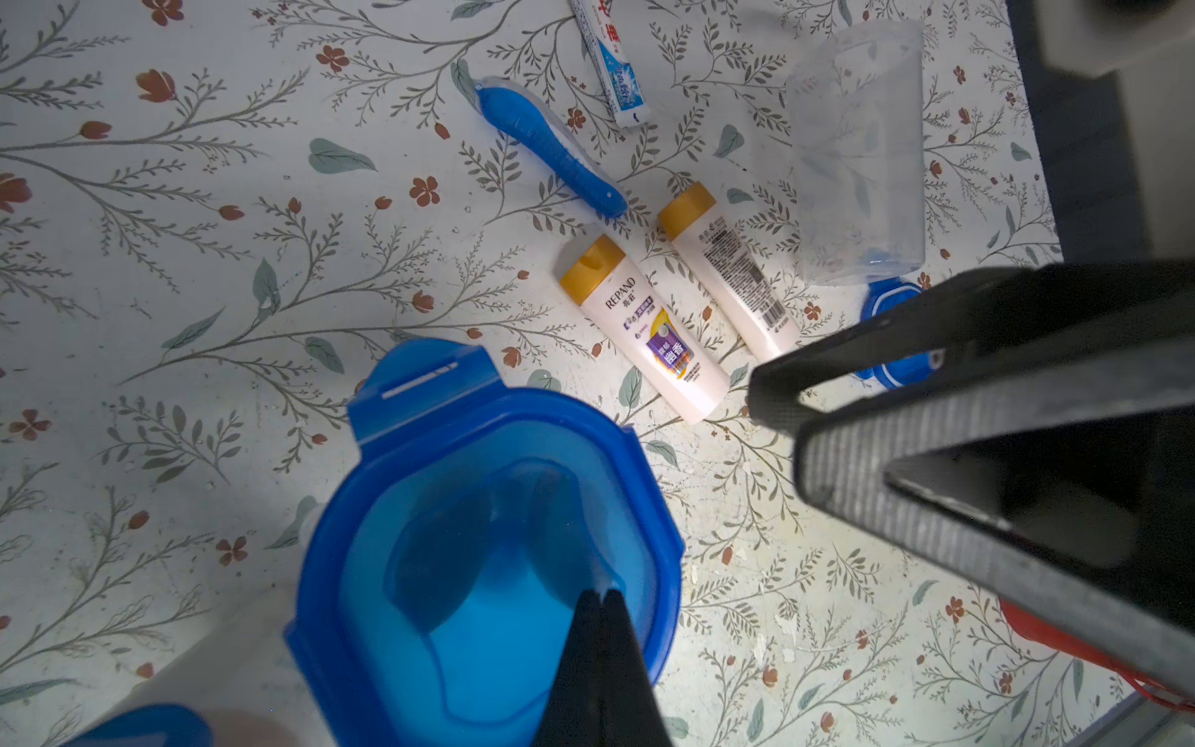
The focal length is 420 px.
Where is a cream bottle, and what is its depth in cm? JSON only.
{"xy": [699, 229], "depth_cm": 26.6}
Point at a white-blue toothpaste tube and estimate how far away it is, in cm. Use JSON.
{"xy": [624, 115], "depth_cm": 27.7}
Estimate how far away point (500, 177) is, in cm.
25.3
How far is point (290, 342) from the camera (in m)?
0.21
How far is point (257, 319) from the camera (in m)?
0.21
